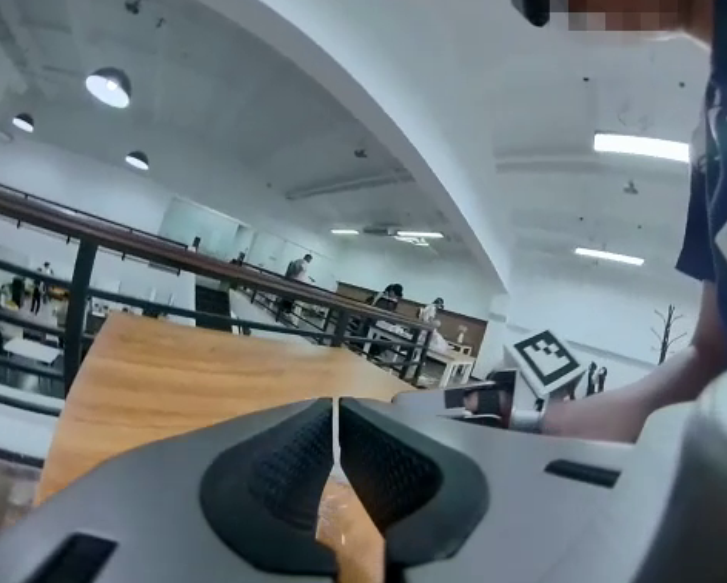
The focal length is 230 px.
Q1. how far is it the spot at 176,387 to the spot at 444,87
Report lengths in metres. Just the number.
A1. 2.698

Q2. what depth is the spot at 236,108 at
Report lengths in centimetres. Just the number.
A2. 294.3

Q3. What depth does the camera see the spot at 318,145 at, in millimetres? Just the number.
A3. 3809

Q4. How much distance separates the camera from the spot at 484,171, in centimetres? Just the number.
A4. 264.9

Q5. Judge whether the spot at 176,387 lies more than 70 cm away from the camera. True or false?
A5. False.

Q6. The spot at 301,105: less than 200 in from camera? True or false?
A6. True.

